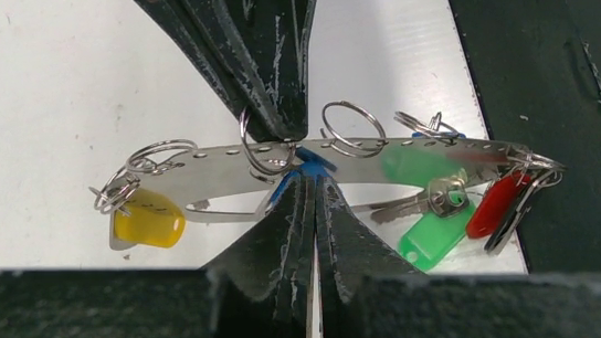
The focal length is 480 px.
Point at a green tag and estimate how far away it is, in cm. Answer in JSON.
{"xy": [433, 236], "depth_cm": 25.2}
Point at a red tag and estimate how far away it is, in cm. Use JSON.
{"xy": [508, 187], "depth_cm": 22.3}
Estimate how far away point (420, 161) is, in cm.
18.6
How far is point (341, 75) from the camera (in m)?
0.30
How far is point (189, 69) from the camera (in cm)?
33.2
